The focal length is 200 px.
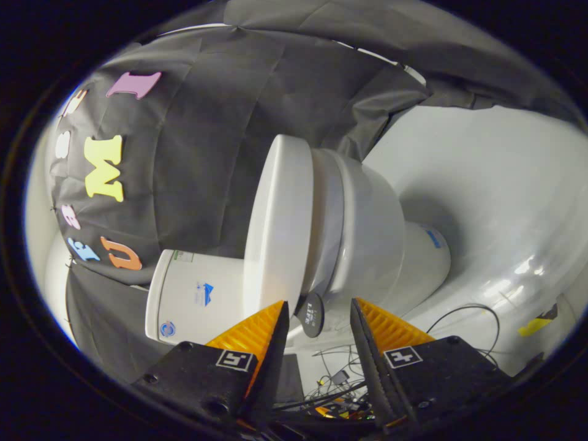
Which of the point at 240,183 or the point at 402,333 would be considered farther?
the point at 240,183

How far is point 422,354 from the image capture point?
5.5cm

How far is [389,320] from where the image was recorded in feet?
0.332

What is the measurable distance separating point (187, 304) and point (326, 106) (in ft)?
3.348

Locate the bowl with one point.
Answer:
(370, 233)

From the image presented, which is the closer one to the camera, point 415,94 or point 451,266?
point 451,266

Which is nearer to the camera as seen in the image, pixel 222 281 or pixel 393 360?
pixel 393 360

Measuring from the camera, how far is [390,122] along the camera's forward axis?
73.3cm

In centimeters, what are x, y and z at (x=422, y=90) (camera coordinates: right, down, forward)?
(49.4, -62.8, 49.3)

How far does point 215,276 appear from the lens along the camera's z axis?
0.555 meters

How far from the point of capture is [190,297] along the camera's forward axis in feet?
1.517

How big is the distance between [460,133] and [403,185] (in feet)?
1.005

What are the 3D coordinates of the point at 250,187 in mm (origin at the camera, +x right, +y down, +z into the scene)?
(-227, -197, 997)

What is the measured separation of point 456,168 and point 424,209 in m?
0.176

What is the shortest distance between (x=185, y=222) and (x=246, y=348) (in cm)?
108.2

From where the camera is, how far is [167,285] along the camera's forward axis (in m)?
0.460

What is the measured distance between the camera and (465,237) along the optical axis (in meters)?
0.337

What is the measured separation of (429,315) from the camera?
1.209ft
